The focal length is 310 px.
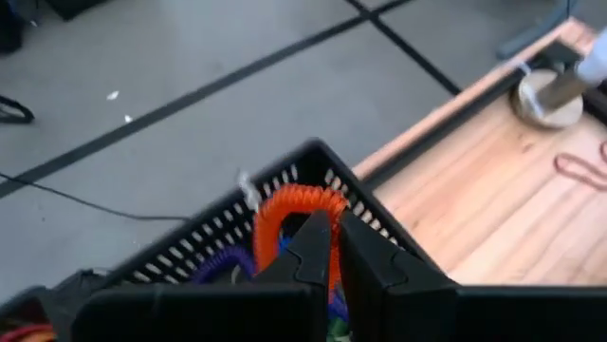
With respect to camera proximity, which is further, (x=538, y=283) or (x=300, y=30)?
(x=300, y=30)

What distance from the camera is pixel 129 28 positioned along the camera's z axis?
177.3cm

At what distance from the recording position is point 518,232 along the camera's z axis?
38.9 cm

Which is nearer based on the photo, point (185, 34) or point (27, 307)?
point (27, 307)

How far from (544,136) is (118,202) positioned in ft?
4.686

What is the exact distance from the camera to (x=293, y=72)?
65.75 inches

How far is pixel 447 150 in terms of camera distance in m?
0.441

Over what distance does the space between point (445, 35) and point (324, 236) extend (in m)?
2.141

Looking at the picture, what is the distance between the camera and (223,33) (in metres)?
1.789

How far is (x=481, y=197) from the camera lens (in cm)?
40.9

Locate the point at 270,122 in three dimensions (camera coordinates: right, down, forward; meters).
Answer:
(-0.173, -0.254, 1.511)

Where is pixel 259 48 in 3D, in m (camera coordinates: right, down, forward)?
(-0.266, -0.711, 1.745)

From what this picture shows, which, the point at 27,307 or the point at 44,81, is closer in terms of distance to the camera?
the point at 27,307

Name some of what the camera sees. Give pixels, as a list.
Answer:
- orange coiled band [299, 206]

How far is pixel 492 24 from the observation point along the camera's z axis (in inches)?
75.40

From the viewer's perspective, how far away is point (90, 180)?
1324mm

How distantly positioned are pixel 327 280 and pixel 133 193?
1445 mm

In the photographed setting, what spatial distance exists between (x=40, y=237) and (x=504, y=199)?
61.09 inches
